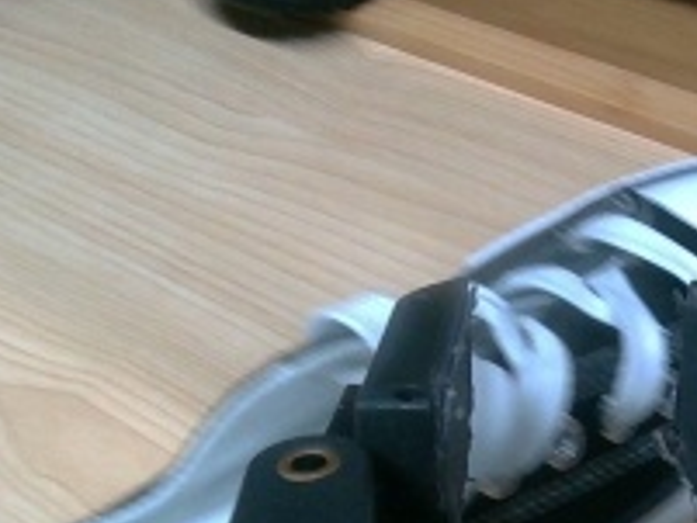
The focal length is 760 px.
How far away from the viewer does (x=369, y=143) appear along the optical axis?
28.3 cm

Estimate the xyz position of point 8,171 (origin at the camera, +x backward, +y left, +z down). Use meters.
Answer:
(-0.301, 0.118, -0.031)

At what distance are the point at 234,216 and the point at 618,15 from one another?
0.178 m

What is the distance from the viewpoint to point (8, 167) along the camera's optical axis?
0.991 ft

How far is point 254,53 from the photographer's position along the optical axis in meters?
0.327

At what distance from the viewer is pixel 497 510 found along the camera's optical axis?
142 millimetres

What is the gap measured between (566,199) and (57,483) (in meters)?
0.174

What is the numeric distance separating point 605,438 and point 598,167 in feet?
0.449

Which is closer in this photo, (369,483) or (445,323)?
(369,483)

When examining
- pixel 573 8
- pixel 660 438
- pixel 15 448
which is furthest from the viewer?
pixel 573 8

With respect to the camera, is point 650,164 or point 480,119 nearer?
point 650,164

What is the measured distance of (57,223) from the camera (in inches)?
11.01

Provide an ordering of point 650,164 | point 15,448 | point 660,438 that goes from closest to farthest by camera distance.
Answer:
point 660,438 < point 15,448 < point 650,164

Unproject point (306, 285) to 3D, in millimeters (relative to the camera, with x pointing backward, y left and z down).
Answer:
(-244, 12, 8)

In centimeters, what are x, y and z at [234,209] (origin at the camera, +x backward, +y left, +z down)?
(-27.1, 3.7, -1.7)

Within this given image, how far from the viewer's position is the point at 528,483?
5.66 inches

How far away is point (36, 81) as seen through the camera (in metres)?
0.334

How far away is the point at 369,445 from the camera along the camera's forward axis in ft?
0.245

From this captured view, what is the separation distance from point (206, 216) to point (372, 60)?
0.098 metres

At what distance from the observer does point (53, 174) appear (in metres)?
0.296

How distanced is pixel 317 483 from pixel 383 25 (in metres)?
0.273

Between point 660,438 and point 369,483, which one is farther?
point 660,438

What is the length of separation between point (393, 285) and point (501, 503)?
0.345ft
